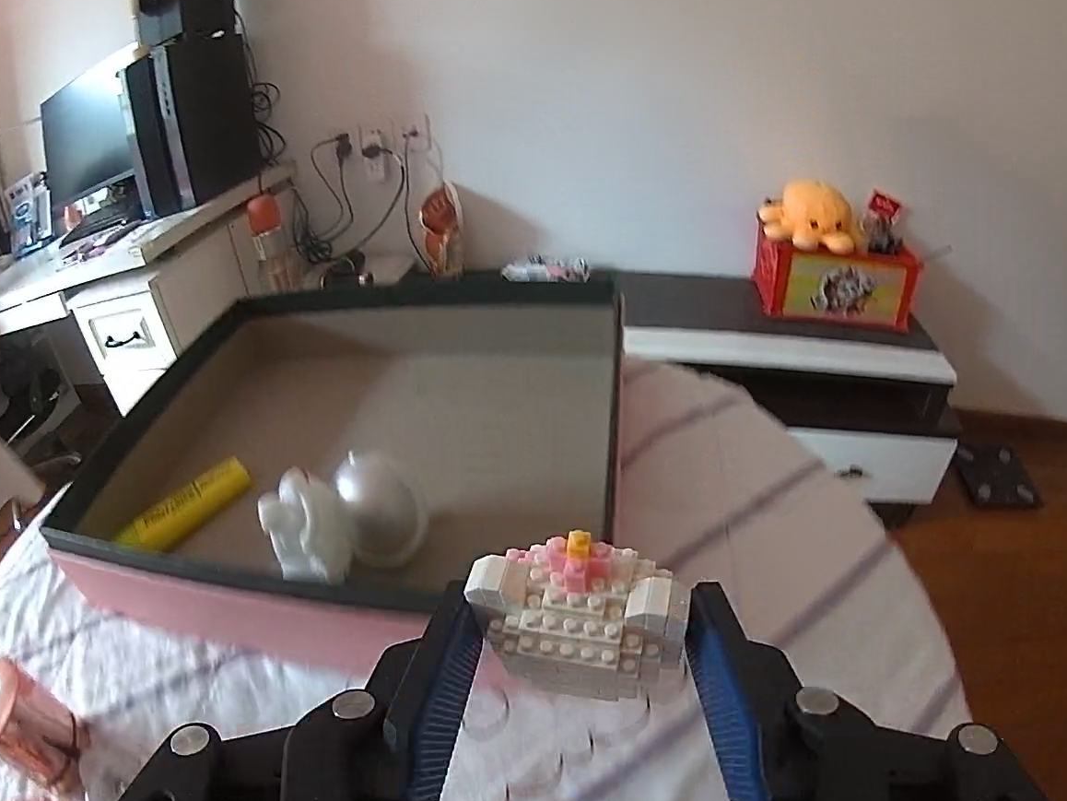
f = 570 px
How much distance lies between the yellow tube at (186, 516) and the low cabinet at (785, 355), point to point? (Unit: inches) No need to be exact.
around 38 in
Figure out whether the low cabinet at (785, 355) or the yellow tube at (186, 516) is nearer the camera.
the yellow tube
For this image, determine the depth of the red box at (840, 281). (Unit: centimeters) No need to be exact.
around 101 cm
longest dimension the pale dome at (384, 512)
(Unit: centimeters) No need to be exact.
around 5 cm
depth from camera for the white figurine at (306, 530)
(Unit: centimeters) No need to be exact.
around 20 cm
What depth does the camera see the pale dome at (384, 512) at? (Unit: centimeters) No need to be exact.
around 22 cm
